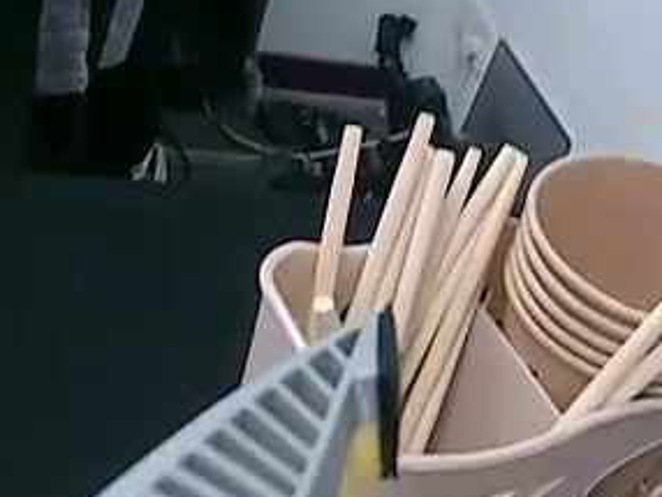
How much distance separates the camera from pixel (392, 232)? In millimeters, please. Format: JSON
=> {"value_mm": 303}
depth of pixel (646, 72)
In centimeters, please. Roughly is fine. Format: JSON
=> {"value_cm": 105}
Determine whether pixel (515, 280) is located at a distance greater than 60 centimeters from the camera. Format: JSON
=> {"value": false}
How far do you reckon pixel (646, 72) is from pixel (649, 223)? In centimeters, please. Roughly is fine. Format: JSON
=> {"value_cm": 78}
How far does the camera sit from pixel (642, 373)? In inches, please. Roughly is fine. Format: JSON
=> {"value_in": 10}
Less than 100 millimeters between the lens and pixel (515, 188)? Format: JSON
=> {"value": false}
